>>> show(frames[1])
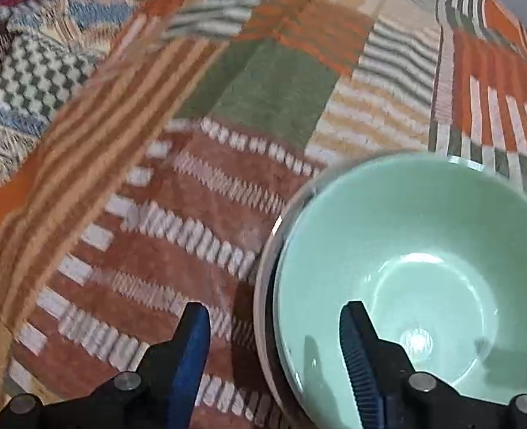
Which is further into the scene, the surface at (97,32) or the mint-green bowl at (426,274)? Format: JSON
{"answer": "surface at (97,32)"}

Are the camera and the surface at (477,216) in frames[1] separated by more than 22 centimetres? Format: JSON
{"answer": false}

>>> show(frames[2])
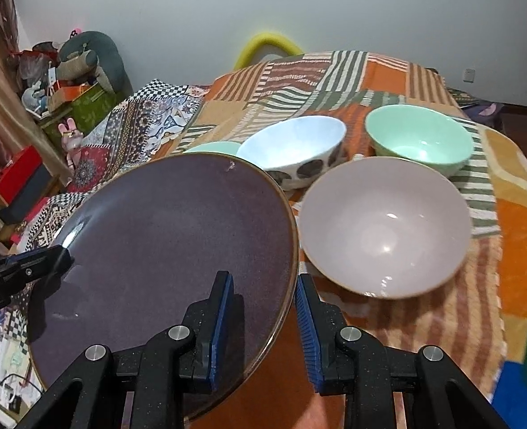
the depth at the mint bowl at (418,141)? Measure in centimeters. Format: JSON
{"answer_cm": 33.1}

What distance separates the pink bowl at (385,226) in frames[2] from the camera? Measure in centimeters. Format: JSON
{"answer_cm": 25.9}

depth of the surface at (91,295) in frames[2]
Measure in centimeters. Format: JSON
{"answer_cm": 15.7}

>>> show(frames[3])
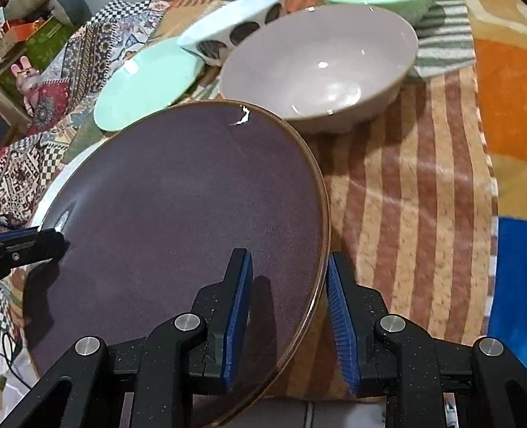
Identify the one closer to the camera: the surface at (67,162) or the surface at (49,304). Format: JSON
{"answer": "surface at (49,304)"}

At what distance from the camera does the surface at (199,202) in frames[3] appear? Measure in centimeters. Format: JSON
{"answer_cm": 17.1}

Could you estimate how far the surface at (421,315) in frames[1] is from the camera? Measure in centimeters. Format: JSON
{"answer_cm": 16.4}

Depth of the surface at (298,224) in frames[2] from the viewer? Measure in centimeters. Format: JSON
{"answer_cm": 23.5}

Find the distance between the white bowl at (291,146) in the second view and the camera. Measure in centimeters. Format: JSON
{"answer_cm": 38.5}

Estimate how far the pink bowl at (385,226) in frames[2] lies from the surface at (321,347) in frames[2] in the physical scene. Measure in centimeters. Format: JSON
{"answer_cm": 21.4}

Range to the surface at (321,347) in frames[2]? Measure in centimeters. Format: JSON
{"answer_cm": 7.4}

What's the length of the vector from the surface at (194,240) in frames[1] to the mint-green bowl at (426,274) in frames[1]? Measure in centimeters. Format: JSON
{"answer_cm": 11.9}

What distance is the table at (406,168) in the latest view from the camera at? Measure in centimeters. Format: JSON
{"answer_cm": 19.2}

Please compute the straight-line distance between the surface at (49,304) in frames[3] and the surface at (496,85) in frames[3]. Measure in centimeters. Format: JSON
{"answer_cm": 35.3}

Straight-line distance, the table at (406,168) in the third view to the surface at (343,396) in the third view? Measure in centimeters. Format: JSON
{"answer_cm": 14.8}

